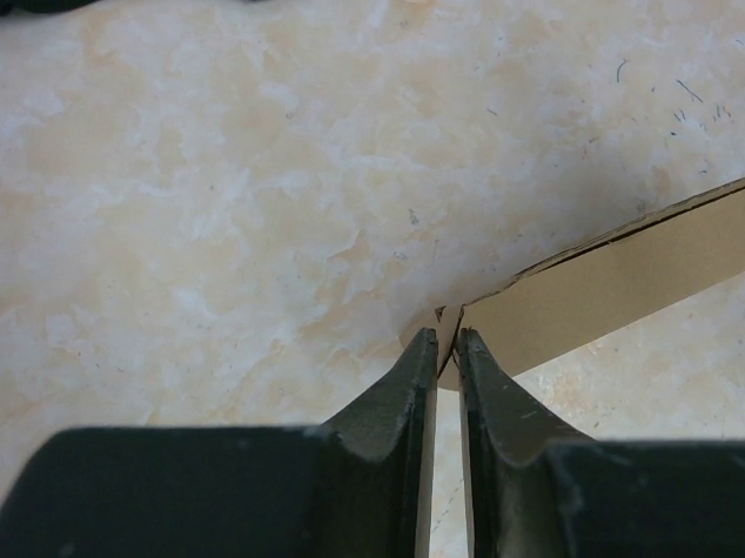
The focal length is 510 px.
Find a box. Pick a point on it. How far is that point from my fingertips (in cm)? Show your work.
Where the fingertips would meet: pixel (447, 342), depth ≈ 14.9 cm
Box: pixel (693, 243), depth ≈ 19.0 cm
Ahead = object depth - fingertip depth = 19.0 - 14.9 = 4.1 cm
Right of the fingertips ≈ 9.3 cm
Down from the fingertips ≈ -3.2 cm
Total distance = √(ahead² + right² + down²) = √(4.1² + 9.3² + (-3.2)²) = 10.7 cm
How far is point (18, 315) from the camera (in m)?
0.264
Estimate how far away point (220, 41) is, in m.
0.311
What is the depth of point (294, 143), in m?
0.307
